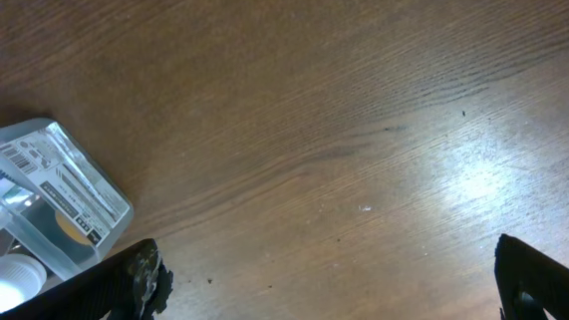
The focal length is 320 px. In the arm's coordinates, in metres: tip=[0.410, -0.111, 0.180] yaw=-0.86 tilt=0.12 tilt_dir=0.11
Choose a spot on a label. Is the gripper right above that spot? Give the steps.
Label: pixel (43, 154)
Spot straight below the gripper: (302, 107)
Gap right in the picture ~ -0.187 m
Gap up in the picture ~ -0.021 m
Picture right, in the arm's axes = (cos(yaw), sin(yaw)) = (cos(-0.86), sin(-0.86)) = (0.652, -0.758)
Picture up, in the arm's axes = (-sin(yaw), cos(yaw)) = (0.758, 0.652)
Move = gap right * picture right + gap up * picture up = -0.187 * (0.652, -0.758) + (-0.021) * (0.758, 0.652) = (-0.138, 0.128) m
Goal = tip + move = (0.410, -0.111) + (-0.138, 0.128) = (0.272, 0.017) m
Distance to move = sqrt((-0.138)**2 + 0.128**2) = 0.188 m
Lined up (within 0.02 m)? 0.188 >= 0.02, so no
